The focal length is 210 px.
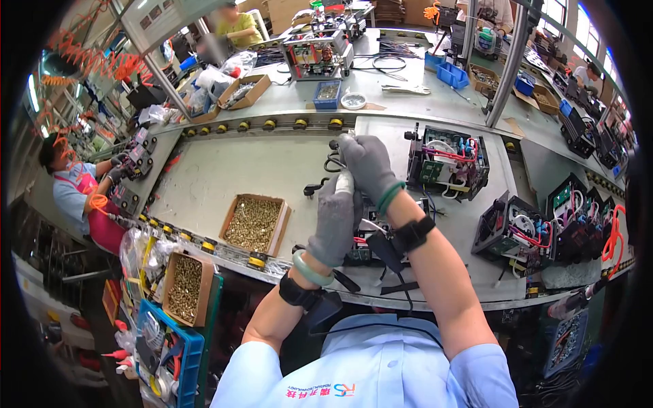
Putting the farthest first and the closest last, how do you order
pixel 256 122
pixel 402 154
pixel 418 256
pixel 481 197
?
1. pixel 256 122
2. pixel 402 154
3. pixel 481 197
4. pixel 418 256

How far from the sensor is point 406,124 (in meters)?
0.665

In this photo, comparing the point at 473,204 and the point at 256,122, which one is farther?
the point at 256,122

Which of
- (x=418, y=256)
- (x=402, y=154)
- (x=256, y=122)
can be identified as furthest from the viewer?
(x=256, y=122)

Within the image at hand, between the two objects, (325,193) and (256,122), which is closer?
(325,193)

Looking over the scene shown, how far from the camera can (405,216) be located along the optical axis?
26.2 centimetres

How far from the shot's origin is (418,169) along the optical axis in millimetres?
470

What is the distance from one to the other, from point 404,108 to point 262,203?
628 millimetres

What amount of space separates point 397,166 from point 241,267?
0.554 meters

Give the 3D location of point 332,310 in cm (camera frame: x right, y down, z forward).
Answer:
(1.2, 16.5, 27.5)

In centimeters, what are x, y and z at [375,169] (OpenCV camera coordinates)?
(7.0, -4.0, 27.6)

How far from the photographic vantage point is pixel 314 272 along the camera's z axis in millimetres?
278

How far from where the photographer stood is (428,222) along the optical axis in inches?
9.94

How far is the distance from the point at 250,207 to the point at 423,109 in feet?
2.421

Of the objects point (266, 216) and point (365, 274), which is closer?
point (365, 274)

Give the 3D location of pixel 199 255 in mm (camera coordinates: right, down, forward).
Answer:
(-405, 185, 576)

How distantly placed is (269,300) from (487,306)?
517 millimetres

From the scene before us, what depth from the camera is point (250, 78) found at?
0.994 m

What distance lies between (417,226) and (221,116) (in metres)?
1.045

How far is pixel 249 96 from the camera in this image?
0.860 metres

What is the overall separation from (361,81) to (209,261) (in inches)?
37.69

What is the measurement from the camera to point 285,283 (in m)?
0.285

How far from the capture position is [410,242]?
25.9 centimetres
